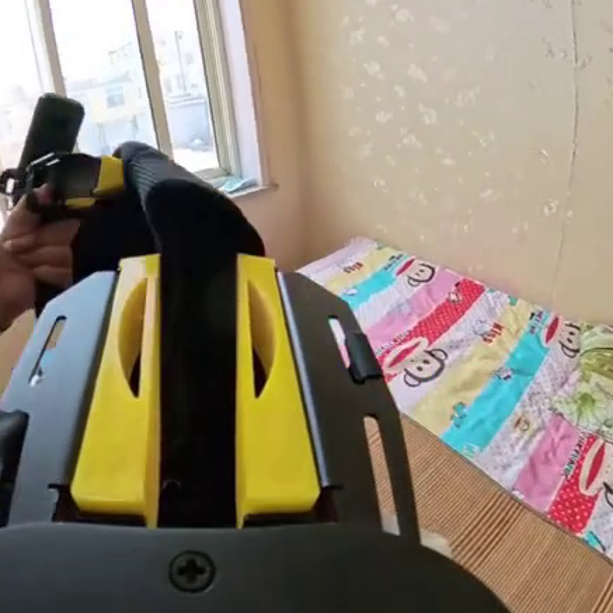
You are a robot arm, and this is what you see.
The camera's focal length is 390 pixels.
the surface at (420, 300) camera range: 191.0 centimetres
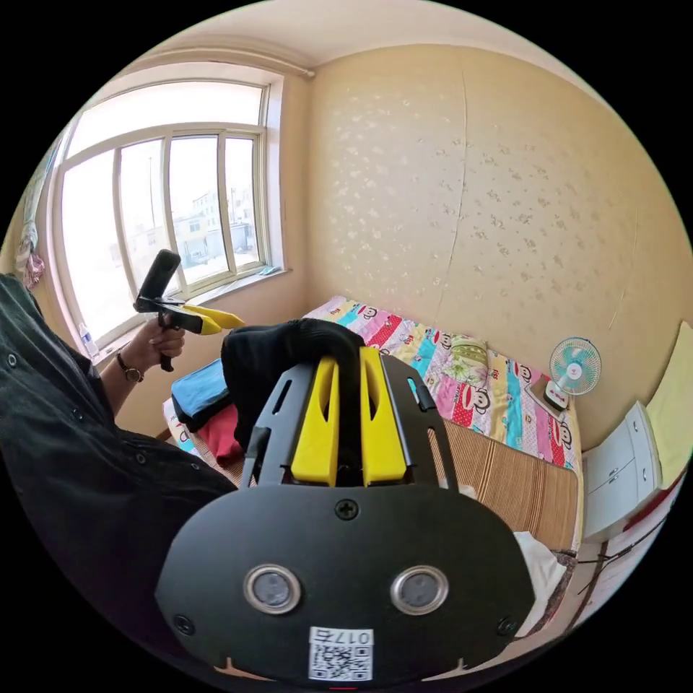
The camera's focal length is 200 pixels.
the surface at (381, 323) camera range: 193.8 centimetres
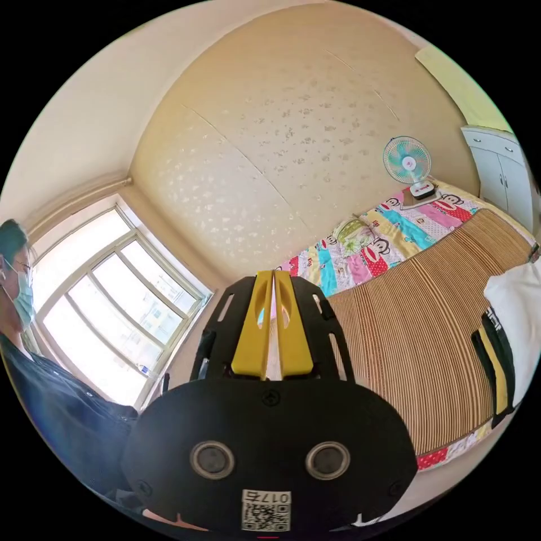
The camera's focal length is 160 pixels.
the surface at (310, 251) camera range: 188.1 centimetres
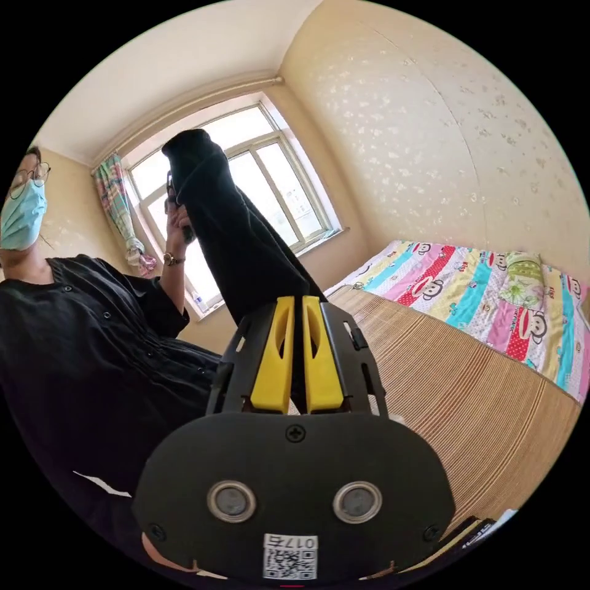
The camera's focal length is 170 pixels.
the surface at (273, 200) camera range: 211.4 centimetres
